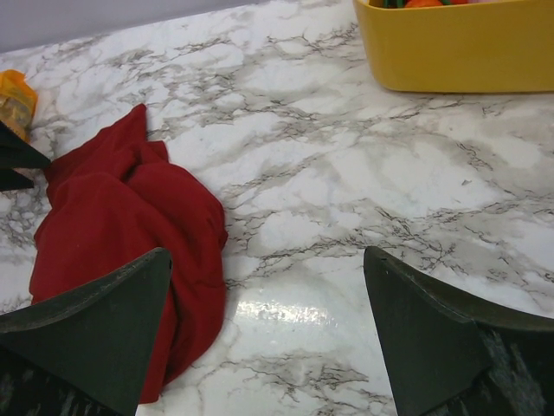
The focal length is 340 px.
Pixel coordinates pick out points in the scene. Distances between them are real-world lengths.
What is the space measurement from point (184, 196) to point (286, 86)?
0.195 meters

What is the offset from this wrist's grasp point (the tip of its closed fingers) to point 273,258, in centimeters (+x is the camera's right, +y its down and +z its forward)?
(0.1, 3.0, 19.9)

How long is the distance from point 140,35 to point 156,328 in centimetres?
60.8

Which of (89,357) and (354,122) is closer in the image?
(89,357)

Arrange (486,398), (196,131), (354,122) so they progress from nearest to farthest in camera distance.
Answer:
(486,398), (354,122), (196,131)

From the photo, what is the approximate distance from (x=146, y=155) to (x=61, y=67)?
364 mm

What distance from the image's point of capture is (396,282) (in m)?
0.108

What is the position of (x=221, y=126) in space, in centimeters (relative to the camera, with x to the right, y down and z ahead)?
(-7.6, -10.9, 44.3)

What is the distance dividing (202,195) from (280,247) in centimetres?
10.2

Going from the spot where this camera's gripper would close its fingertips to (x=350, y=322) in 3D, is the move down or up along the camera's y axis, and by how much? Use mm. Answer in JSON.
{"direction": "down", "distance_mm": 81}

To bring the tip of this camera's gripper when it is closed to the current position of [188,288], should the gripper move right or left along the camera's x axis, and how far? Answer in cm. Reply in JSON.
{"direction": "left", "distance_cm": 8.0}

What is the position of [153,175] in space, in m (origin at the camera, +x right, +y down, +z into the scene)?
(-0.145, -0.040, 0.392)

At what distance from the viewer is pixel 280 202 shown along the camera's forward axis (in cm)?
37.2

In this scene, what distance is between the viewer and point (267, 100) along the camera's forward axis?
0.436 meters

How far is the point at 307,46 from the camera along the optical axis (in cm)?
45.3

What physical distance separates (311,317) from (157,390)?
0.156 metres

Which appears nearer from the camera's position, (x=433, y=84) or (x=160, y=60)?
(x=433, y=84)

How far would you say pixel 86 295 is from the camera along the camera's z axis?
9.1 centimetres

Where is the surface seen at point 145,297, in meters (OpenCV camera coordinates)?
(-0.048, 0.031, 0.121)

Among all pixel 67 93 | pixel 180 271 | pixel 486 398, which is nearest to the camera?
pixel 486 398

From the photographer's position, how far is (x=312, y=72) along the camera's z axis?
0.432 meters

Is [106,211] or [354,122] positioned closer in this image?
[106,211]

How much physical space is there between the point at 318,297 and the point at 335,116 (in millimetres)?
207

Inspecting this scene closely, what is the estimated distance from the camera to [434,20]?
0.883 feet

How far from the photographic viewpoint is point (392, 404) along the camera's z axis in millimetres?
268

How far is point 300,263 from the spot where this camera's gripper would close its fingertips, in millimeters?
193

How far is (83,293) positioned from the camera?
0.094 metres
